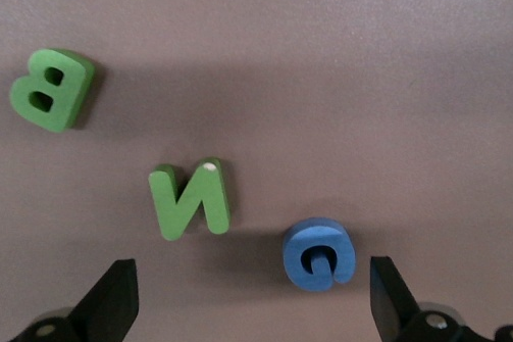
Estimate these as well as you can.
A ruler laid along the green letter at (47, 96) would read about thirty-two millimetres.
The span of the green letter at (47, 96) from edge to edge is twenty-three millimetres.
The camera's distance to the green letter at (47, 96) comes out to one hundred sixty-two millimetres.
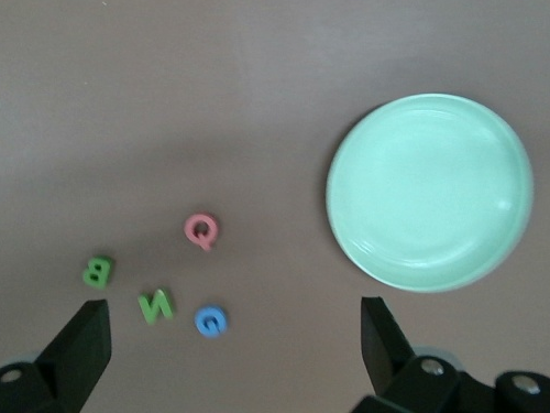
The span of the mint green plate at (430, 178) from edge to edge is two hundred six millimetres.
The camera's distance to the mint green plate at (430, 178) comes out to four hundred forty-four millimetres.
